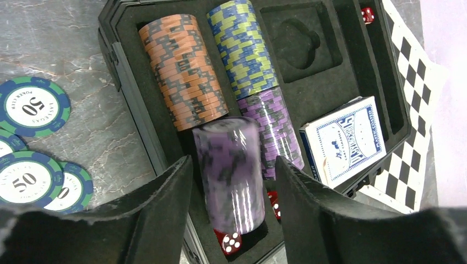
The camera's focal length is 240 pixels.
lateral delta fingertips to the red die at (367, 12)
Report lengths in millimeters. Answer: Right 167 mm
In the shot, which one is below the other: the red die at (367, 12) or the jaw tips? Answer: The jaw tips
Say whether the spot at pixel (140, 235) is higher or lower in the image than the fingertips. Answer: Lower
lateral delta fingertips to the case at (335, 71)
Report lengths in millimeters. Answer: Right 102 mm
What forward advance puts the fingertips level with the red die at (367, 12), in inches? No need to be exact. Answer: 9 in
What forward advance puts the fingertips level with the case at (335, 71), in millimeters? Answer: 121 mm
